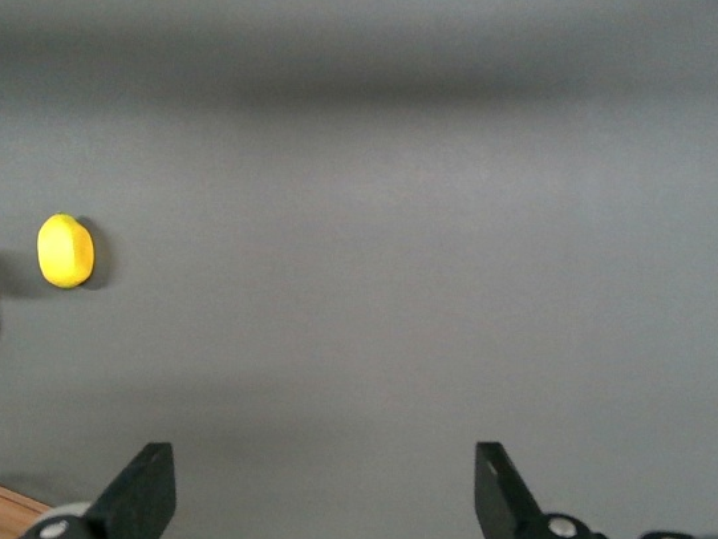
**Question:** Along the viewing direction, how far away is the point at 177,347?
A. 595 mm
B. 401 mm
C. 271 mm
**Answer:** A

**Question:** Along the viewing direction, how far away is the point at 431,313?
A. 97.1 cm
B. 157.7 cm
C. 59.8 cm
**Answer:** C

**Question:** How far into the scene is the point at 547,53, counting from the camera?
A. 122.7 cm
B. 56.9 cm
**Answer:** B

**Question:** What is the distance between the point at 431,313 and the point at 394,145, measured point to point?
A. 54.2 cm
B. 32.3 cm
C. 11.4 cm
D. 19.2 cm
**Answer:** D

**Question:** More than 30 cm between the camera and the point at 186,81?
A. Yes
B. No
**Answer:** A

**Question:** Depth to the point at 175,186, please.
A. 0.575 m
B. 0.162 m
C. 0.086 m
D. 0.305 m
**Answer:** A

